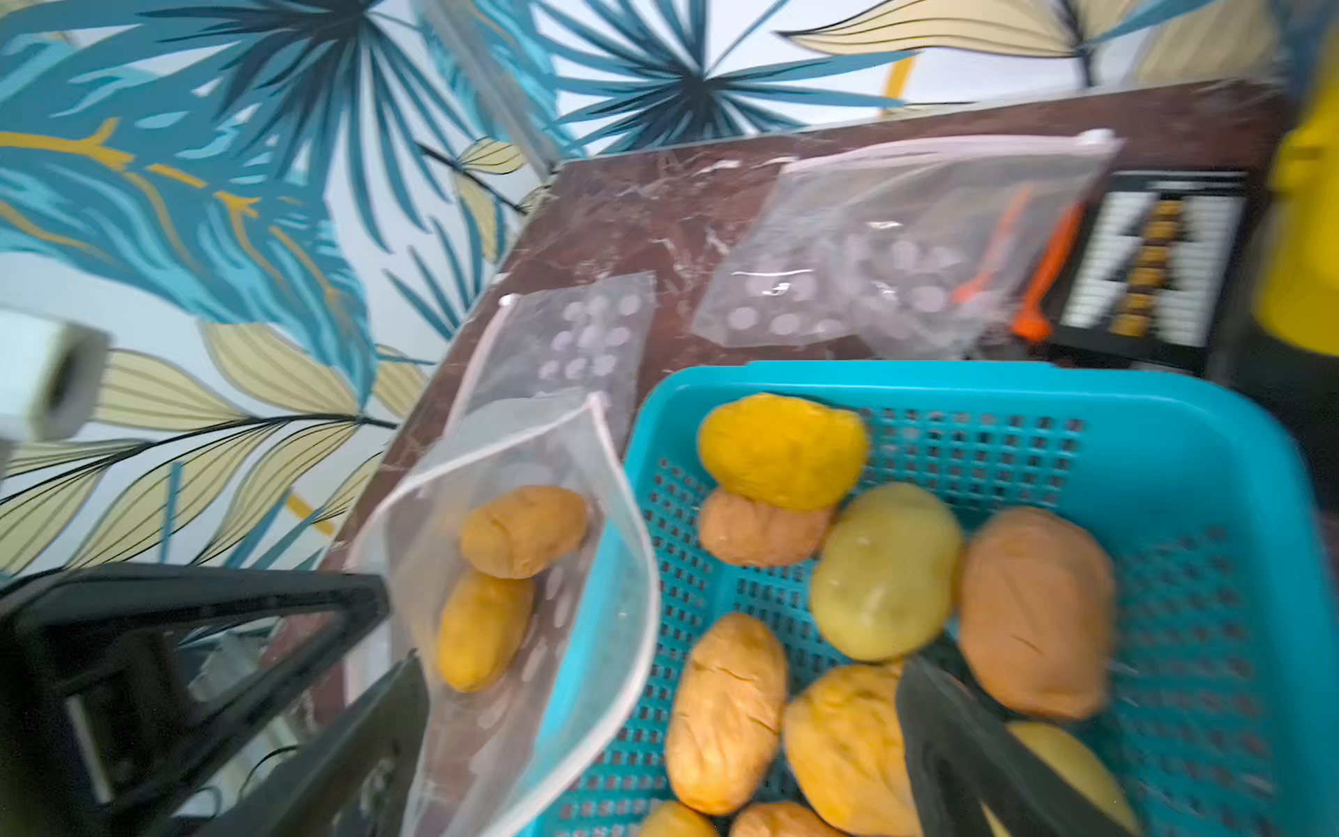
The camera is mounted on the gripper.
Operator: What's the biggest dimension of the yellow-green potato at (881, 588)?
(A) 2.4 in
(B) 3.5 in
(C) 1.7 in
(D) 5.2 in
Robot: B
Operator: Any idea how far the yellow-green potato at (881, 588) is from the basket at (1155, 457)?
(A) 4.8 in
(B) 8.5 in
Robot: A
